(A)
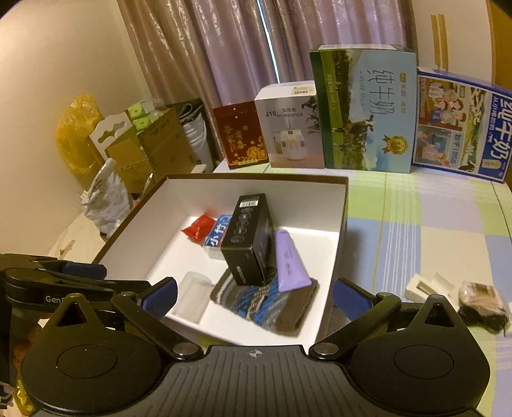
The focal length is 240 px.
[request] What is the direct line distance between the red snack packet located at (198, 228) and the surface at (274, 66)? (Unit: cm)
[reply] I'd say 119.3 cm.
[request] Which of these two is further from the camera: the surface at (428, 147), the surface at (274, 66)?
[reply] Farther: the surface at (274, 66)
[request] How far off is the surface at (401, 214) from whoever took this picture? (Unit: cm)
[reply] That's 38.9 cm.
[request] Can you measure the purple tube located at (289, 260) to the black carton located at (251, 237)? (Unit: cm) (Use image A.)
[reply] Best guess: 7.7 cm.
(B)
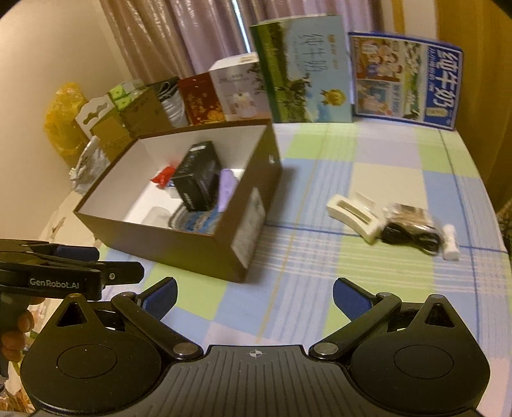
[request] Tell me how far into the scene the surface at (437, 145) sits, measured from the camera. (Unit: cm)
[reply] Depth: 41.6 cm.
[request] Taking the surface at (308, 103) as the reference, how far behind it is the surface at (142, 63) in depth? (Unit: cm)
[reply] Looks like 93.6 cm.
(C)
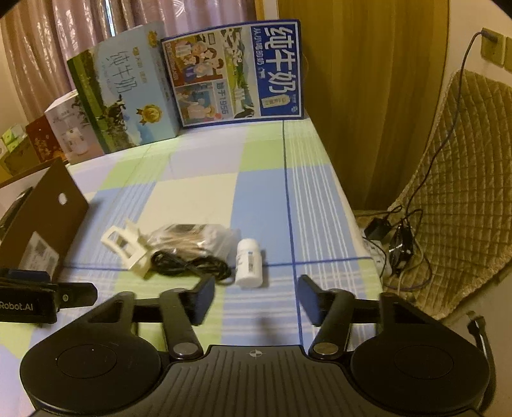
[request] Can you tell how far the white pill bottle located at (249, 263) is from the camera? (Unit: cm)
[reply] About 24.0 cm.
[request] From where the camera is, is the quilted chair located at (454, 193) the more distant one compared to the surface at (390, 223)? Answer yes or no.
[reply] No.
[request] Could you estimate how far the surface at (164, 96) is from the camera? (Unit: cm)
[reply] The depth is 42.7 cm.
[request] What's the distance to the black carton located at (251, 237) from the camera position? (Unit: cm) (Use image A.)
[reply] Around 31.0 cm.
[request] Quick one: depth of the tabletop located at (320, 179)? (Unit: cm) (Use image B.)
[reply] 43.2 cm, roughly.
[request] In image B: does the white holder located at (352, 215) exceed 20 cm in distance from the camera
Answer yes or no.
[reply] Yes.
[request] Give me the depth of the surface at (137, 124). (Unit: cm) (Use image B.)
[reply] Approximately 111.9 cm.
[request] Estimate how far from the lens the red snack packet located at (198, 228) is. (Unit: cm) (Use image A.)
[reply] The camera is 45.2 cm from the red snack packet located at (198, 228).
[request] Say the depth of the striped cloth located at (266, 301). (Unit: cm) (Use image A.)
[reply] Approximately 31.5 cm.
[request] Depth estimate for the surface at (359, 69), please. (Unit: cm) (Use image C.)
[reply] The surface at (359, 69) sits about 48.4 cm away.
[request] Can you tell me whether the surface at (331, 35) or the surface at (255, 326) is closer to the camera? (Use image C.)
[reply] Going with the surface at (255, 326).
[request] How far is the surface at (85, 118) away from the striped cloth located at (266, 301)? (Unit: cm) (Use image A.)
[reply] They're about 147.6 cm apart.
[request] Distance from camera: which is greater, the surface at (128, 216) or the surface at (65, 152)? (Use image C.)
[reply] Probably the surface at (65, 152).
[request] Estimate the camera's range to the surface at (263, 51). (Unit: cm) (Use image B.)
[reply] Looks like 44.0 cm.
